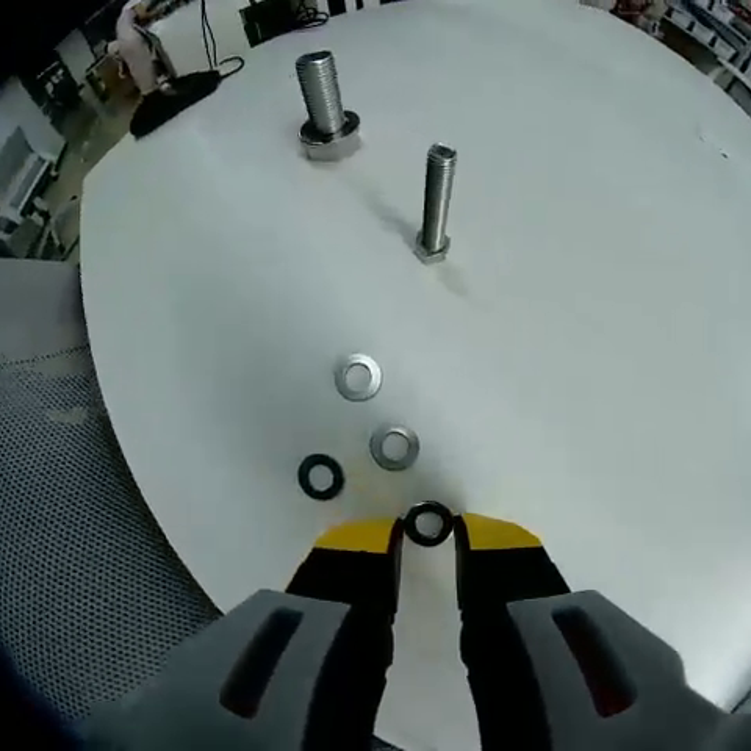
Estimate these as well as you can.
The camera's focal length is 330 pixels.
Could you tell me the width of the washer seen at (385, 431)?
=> 2.0 centimetres
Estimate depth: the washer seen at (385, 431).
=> 13.3 centimetres
